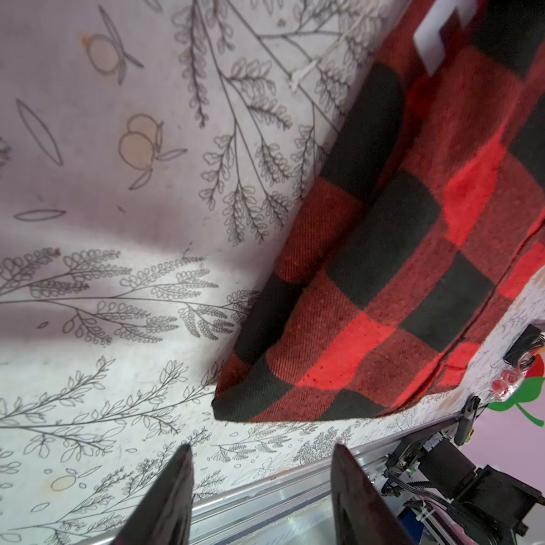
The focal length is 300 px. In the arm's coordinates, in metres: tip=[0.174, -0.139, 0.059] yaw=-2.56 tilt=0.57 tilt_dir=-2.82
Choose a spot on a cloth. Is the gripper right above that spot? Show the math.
Cloth: at (408, 260)
Where the gripper would land: (199, 342)
Gap right in the picture: about 0.060 m
Gap up in the picture: about 0.043 m
Picture right, in the arm's axes = (cos(yaw), sin(yaw)) = (cos(-2.56), sin(-2.56)) = (-0.836, -0.549)
Picture up, in the arm's axes = (-sin(yaw), cos(yaw)) = (0.549, -0.836)
Move = gap right * picture right + gap up * picture up = 0.060 * (-0.836, -0.549) + 0.043 * (0.549, -0.836) = (-0.027, -0.069) m
New position = tip + move = (0.174, -0.139) + (-0.027, -0.069) = (0.147, -0.208) m
Distance to move = sqrt((-0.027)^2 + (-0.069)^2) = 0.074 m
Lined up (within 0.02 m)? 0.074 >= 0.02, so no
